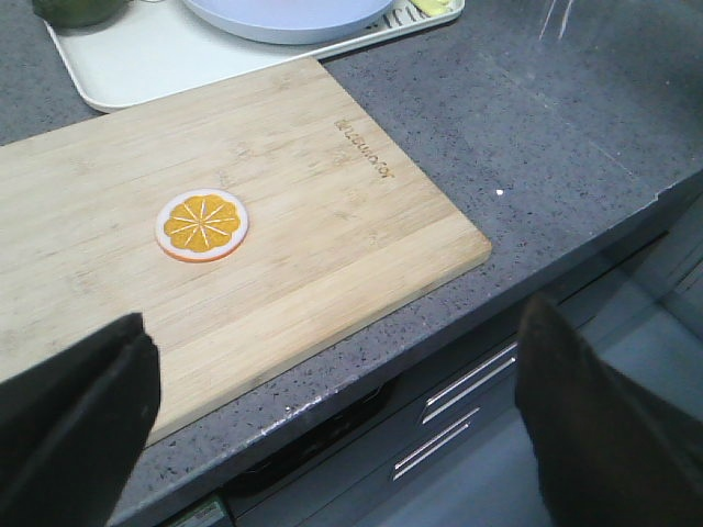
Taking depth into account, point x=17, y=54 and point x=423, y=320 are 40.4 centimeters apart.
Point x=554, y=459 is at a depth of 9.3 centimeters.
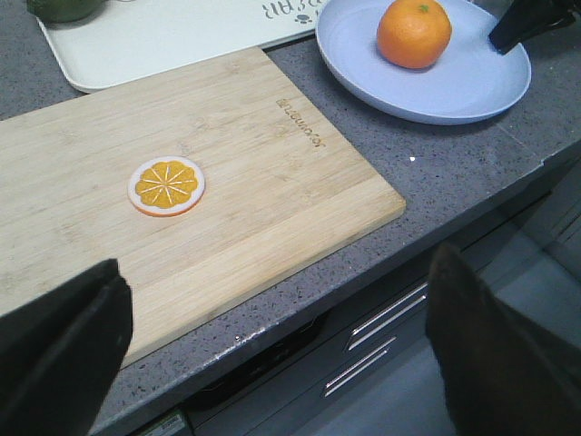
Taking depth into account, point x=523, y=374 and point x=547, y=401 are 0.6 centimeters apart.
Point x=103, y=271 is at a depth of 9.2 centimeters.
